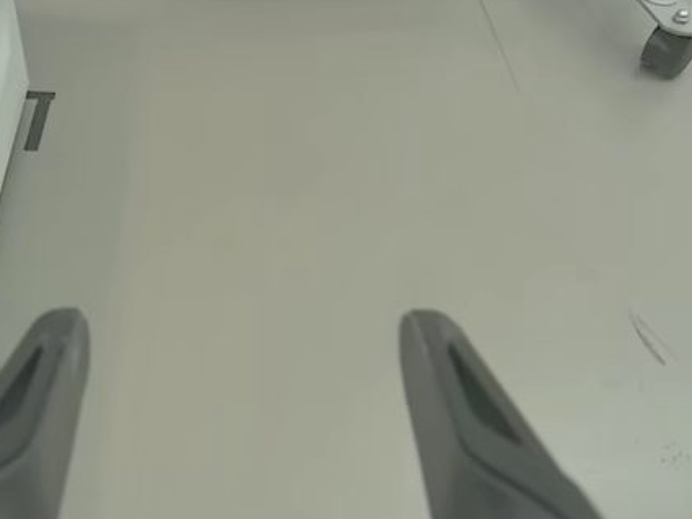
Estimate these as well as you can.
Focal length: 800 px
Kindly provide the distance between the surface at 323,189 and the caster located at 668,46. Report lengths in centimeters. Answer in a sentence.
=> The direct distance between the surface at 323,189 and the caster located at 668,46 works out to 36.7 cm.
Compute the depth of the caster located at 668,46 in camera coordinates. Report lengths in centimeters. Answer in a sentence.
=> The distance from the camera to the caster located at 668,46 is 79.4 cm.
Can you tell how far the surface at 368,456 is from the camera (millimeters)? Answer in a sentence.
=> Measured from the camera, the surface at 368,456 is 470 mm away.
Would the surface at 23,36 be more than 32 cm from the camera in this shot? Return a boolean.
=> True
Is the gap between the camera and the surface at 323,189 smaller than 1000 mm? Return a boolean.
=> True
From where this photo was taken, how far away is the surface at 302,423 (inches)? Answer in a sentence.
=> The estimated depth of the surface at 302,423 from the camera is 18.8 in.
